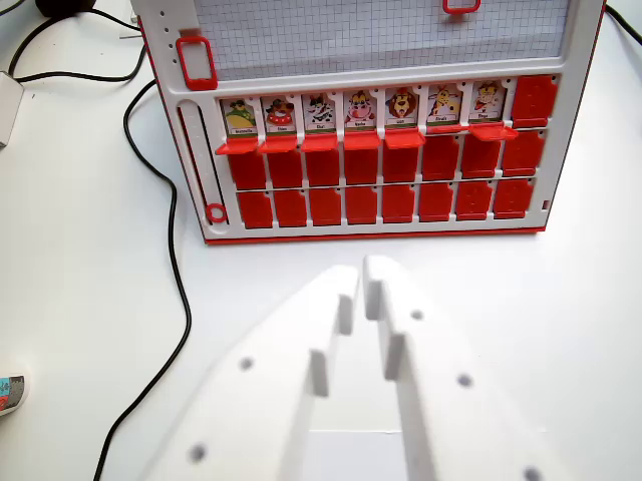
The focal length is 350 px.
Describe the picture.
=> A white gripper points toward a red and white toy board with a grid panel, a row of animal cards and red flaps, with black cables nearby on a white surface.
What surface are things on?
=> A plain white surface.
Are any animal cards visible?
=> Yes, in the top row of slots.
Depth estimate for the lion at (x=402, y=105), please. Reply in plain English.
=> Seen from the camera, the lion at (x=402, y=105) lies at a depth of 10.3 inches.
